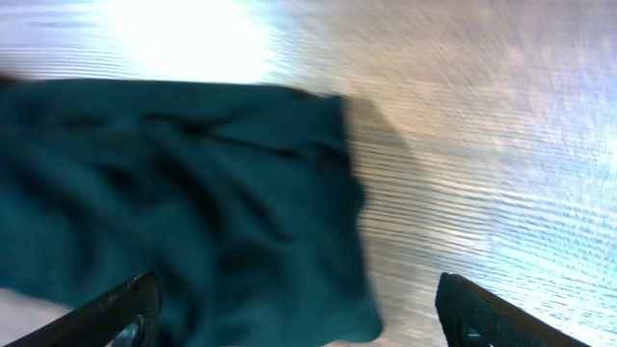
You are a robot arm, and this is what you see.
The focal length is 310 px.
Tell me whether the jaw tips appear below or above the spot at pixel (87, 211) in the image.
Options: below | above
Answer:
below
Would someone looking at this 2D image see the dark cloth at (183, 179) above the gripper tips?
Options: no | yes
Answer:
yes
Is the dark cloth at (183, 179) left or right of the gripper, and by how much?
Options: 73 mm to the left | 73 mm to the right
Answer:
73 mm to the left
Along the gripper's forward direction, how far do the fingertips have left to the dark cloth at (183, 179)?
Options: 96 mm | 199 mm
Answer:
96 mm
